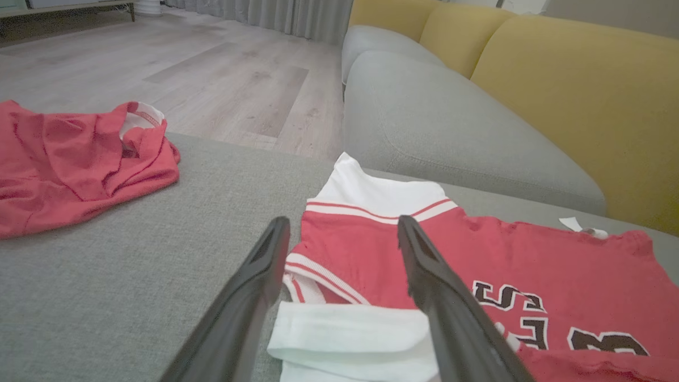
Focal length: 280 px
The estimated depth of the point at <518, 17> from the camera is 124.1 centimeters.
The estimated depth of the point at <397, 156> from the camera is 53.9 centimeters.
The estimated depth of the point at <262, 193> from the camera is 26.9 centimeters.
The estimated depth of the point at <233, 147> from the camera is 34.6 centimeters.
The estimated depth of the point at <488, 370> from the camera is 5.3 centimeters.
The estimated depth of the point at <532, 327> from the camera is 19.6 centimeters.
